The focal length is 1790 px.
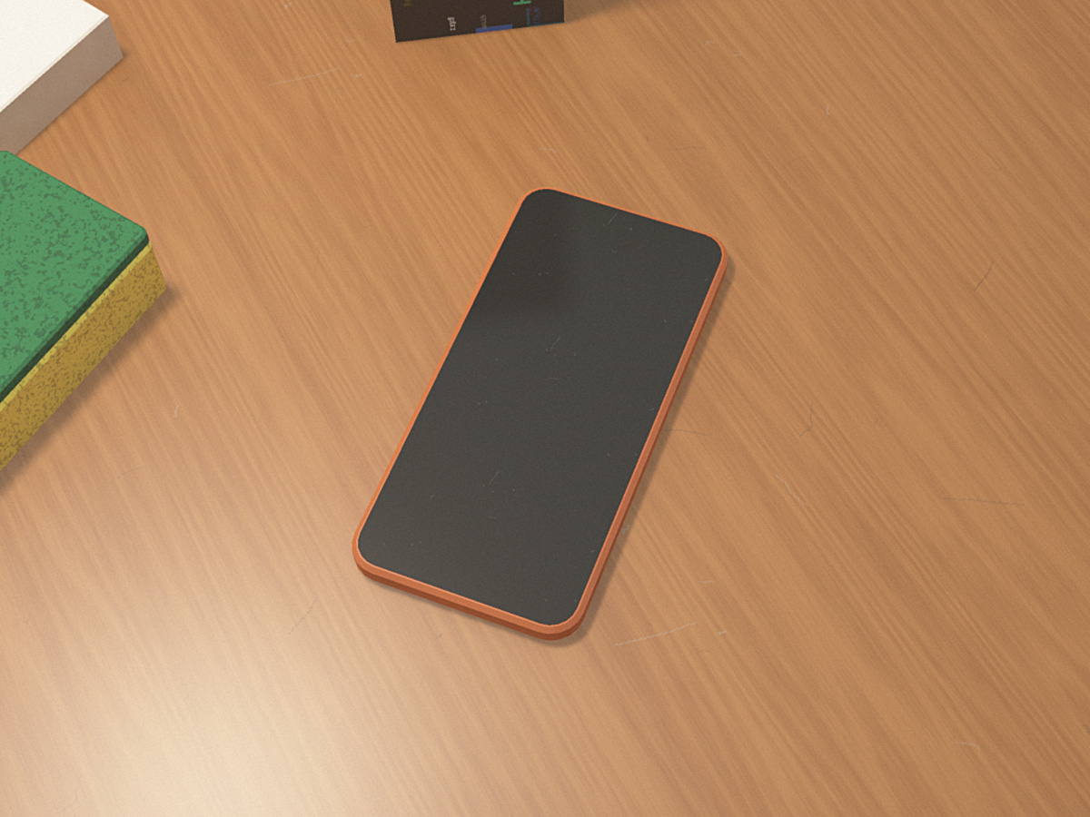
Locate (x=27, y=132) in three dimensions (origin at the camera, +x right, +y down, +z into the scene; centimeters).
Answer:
(-18.0, -9.6, 62.3)

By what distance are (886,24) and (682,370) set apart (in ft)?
0.556

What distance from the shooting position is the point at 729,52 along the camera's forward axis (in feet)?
2.099

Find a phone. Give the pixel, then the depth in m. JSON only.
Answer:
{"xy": [542, 414], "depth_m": 0.556}

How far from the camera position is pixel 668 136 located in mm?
621

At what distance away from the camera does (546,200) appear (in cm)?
59.8

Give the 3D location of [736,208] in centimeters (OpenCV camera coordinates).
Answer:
(6.5, -6.8, 60.5)

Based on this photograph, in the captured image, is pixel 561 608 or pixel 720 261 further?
pixel 720 261

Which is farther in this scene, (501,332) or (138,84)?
(138,84)

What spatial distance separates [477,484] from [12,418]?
0.475 feet

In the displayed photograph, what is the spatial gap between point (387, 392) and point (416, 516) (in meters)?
0.051

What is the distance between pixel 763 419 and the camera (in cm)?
56.3

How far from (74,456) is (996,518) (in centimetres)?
28.6

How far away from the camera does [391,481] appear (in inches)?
21.47

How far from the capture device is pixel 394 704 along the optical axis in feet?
1.698

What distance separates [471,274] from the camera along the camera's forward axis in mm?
594

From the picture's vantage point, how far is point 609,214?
1.950 ft

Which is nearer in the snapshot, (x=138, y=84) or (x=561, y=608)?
(x=561, y=608)
